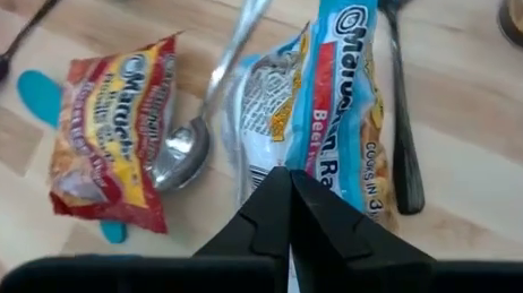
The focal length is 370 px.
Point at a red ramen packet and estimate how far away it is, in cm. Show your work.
Location: (116, 110)
Endpoints: (106, 219), (116, 55)
Size in pixels = sqrt((116 - 106)^2 + (219 - 55)^2) = 164 px
True size ≈ 12.0 cm
Depth = focal length * true size / size in pixels = 370 * 12.0 / 164 = 27.1 cm
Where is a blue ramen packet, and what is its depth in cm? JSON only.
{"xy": [302, 113], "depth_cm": 11.4}
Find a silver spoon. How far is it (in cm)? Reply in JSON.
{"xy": [181, 158], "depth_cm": 26.7}
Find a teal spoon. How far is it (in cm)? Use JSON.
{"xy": [41, 91], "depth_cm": 33.0}
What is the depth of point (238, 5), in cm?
29.2
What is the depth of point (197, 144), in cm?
27.2
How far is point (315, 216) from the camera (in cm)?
7.4
